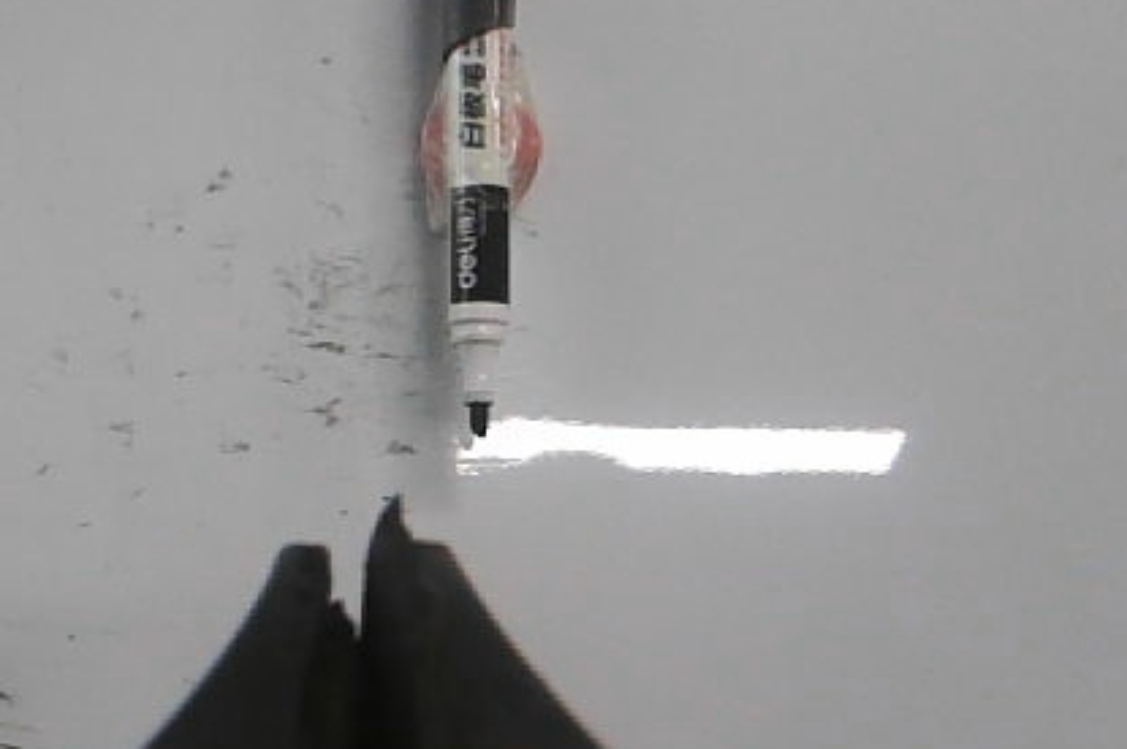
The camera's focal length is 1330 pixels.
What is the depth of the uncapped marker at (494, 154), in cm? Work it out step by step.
Actual size ≈ 3.0 cm
Opposite edges: (419, 154), (541, 154)
Size in pixels = 541 - 419 = 122 px
Depth = focal length * actual size / size in pixels = 1330 * 3.0 / 122 = 32.7 cm
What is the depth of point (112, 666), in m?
0.321
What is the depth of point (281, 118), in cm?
34.0
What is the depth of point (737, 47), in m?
0.341
